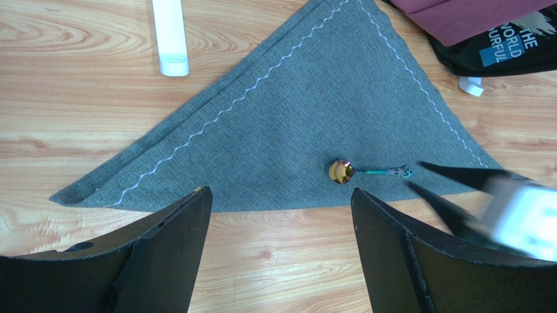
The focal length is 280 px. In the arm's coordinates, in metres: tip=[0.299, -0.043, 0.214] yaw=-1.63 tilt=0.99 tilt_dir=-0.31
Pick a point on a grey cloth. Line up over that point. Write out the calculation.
Grey cloth: pixel (327, 98)
Spot straight below the gripper: (222, 185)
Offset right in the image ≈ 0.143 m
Offset up in the image ≈ 0.121 m
Image right, in the arm's axes = (cos(yaw), sin(yaw)) = (cos(-1.63), sin(-1.63)) = (-0.059, -0.998)
Image up, in the arm's axes = (-sin(yaw), cos(yaw)) = (0.998, -0.059)
Move = offset right · image right + offset up · image up = 0.143 · (-0.059, -0.998) + 0.121 · (0.998, -0.059) = (0.112, -0.150) m
Target = tip + move = (0.299, -0.043) + (0.112, -0.150) = (0.411, -0.193) m
Length of the move = √(0.112² + (-0.150)²) = 0.187 m
Already lined up (within 0.02 m)? 0.187 ≥ 0.02, so no
